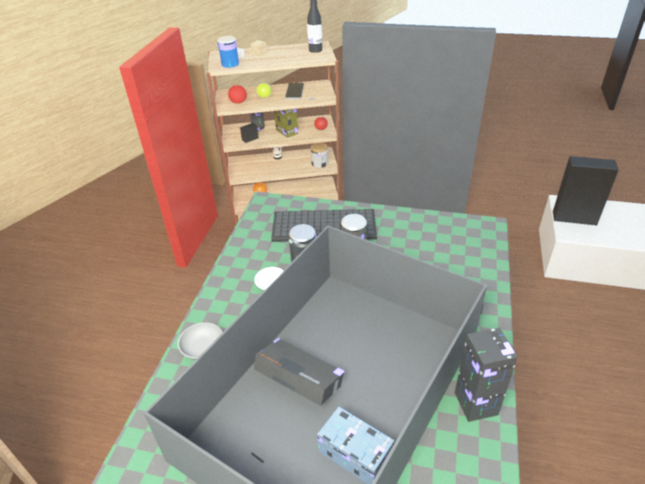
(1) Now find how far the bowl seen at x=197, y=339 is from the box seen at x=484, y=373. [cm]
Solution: approximately 66 cm
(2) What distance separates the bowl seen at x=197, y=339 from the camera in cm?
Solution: approximately 126 cm
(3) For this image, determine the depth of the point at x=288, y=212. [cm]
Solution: approximately 160 cm
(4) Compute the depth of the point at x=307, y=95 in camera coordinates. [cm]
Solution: approximately 238 cm
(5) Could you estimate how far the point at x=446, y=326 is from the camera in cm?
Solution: approximately 126 cm
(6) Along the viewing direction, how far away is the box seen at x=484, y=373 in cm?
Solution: approximately 97 cm
